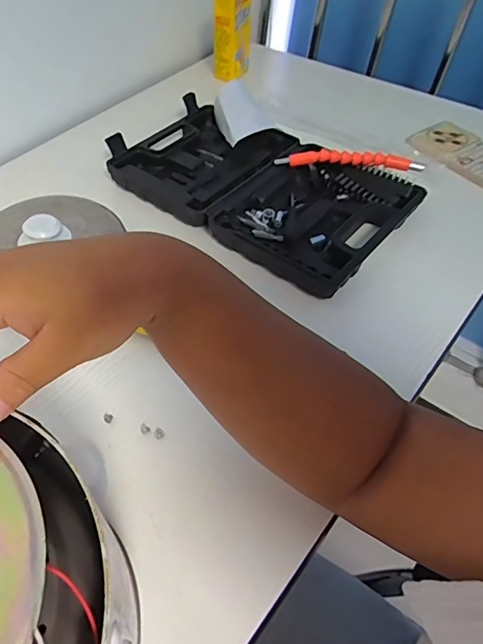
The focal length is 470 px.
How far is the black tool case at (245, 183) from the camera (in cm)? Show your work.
Endpoints: (112, 135), (375, 248)
Actual size ≈ 35.4 cm
Apparent size = √((375 - 112)² + (248 - 135)²) = 286 px
Distance from the camera = focal length · actual size / apparent size = 470 · 35.4 / 286 = 58.2 cm
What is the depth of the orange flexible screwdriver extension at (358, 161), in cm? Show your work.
Endpoints: (274, 160), (425, 165)
Actual size ≈ 18.0 cm
Apparent size = √((425 - 274)² + (165 - 160)²) = 151 px
Distance from the camera = focal length · actual size / apparent size = 470 · 18.0 / 151 = 56.0 cm
